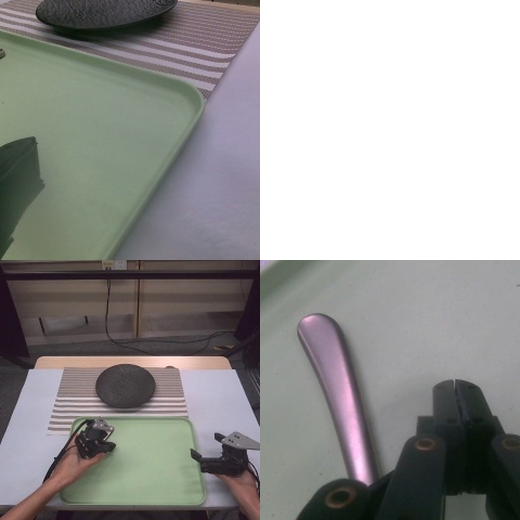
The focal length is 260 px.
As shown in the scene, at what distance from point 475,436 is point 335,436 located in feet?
0.203

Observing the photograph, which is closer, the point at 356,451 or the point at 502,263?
the point at 356,451

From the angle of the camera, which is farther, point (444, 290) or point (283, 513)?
point (444, 290)

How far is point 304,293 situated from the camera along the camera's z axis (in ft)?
0.436

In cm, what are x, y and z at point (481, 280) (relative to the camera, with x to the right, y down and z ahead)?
(4.9, -5.8, 13.2)

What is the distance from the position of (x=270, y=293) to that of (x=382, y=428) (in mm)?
83

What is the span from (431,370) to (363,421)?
3.8cm

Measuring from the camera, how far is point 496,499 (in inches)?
2.53

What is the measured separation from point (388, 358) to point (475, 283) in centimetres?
6.2

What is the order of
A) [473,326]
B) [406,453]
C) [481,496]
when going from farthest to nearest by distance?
[473,326] > [481,496] > [406,453]

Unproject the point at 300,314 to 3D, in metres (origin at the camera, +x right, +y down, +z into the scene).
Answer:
(-0.041, -0.035, 0.130)

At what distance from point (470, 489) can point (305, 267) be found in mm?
126

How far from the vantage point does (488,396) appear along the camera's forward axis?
0.369 ft

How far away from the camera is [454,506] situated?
98 millimetres

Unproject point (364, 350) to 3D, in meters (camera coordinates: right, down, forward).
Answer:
(-0.011, -0.018, 0.123)

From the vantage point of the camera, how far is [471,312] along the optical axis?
0.126 metres

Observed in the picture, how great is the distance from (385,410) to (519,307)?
0.283 ft

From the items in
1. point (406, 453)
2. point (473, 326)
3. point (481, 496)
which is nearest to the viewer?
point (406, 453)

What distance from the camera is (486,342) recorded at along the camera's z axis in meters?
0.121

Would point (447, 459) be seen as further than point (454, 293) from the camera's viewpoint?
No

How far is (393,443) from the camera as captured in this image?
0.109 m

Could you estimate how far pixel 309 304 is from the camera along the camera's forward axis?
13.1cm

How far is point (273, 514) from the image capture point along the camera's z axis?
104 mm
